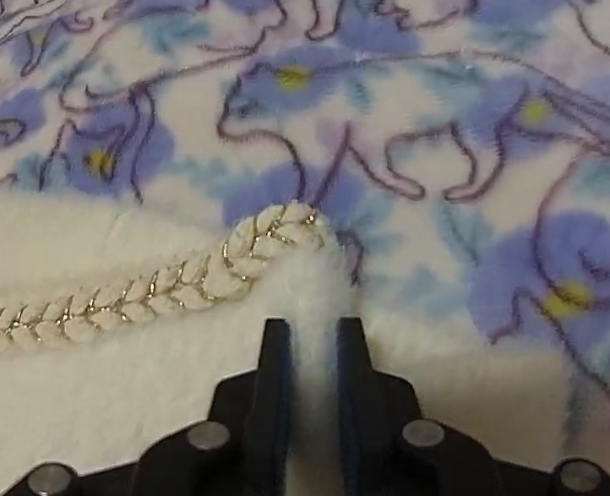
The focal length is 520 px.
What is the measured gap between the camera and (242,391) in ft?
0.322

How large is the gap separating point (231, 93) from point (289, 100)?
26 millimetres

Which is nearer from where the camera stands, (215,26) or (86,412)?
(86,412)

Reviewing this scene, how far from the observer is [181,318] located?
0.456 ft

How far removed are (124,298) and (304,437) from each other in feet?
0.225

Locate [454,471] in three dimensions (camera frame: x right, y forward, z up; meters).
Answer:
(0.022, 0.070, -0.034)

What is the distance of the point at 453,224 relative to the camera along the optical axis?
0.528 ft

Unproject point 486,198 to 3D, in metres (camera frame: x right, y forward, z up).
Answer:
(0.059, 0.162, 0.016)

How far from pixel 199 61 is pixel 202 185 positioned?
0.221 ft

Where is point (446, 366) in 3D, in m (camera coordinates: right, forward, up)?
(0.037, 0.129, -0.031)

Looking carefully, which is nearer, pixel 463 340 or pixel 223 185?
pixel 463 340

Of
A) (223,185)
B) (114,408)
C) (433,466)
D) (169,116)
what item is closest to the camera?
(433,466)

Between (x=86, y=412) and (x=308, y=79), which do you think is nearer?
(x=86, y=412)

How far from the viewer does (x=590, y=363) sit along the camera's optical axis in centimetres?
12.8

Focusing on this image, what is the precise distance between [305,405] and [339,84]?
5.07 inches

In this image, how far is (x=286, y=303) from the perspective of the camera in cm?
13.2

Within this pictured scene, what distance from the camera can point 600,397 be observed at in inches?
4.86

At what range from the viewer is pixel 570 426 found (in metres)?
0.123

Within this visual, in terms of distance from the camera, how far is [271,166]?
0.187 meters

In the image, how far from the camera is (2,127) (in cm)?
23.2

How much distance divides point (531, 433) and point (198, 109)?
0.563 feet

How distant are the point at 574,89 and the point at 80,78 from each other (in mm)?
227

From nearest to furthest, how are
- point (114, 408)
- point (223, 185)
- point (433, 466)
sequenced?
1. point (433, 466)
2. point (114, 408)
3. point (223, 185)
